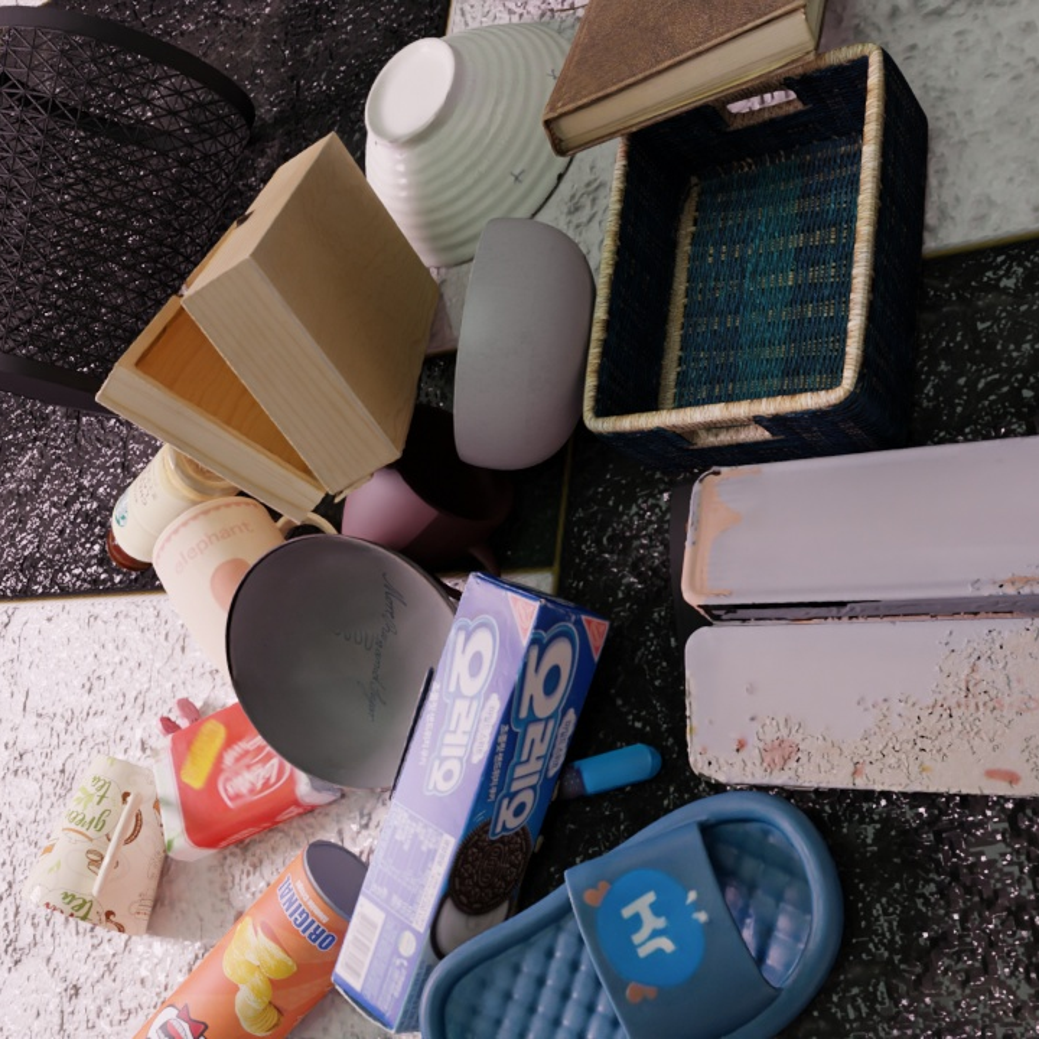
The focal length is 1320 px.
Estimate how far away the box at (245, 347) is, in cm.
75.3
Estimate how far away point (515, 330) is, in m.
0.680
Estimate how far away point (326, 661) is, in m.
0.716
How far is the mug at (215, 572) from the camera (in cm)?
82.5
